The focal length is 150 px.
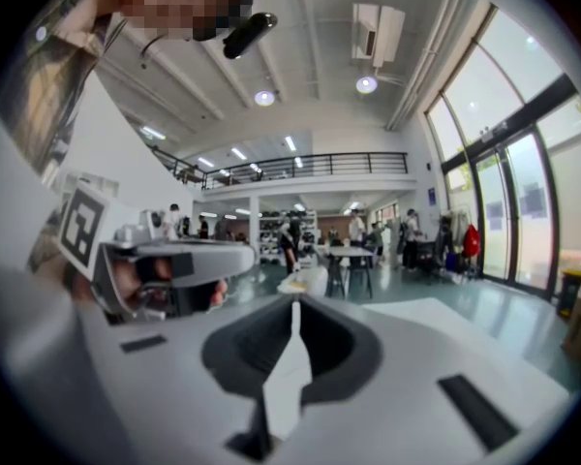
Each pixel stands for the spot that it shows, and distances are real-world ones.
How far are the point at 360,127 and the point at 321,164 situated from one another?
2.013 m

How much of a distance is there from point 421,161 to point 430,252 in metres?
2.628

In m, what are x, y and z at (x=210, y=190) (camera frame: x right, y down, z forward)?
(-3.206, -1.659, 5.309)

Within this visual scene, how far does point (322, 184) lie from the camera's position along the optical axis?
425.5 cm

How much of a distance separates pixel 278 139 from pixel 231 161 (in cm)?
336.2

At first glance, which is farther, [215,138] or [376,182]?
[215,138]

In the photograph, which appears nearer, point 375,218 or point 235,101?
point 235,101

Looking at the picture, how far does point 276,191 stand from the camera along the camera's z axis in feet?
15.329

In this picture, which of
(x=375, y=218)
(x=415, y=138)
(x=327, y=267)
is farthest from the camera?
(x=375, y=218)

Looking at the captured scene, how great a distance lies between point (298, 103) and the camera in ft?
14.672

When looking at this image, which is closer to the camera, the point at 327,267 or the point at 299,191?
the point at 327,267

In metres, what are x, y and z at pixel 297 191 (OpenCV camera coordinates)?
(0.227, -1.302, 4.490)

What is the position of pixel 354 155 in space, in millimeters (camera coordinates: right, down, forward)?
(2110, -2526, 4187)

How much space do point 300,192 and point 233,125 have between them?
428.7cm

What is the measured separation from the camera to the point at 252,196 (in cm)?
489.7

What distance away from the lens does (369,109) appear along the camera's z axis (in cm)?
386.0

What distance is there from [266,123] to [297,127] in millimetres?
1277

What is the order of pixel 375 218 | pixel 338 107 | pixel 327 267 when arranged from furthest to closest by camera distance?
pixel 375 218 → pixel 338 107 → pixel 327 267

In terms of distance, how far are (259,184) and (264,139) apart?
292.7 centimetres

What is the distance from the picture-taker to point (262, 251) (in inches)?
197.31

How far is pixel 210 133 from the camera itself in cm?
536.5

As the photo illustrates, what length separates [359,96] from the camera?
365.9cm

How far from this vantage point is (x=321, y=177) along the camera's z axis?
166.32 inches
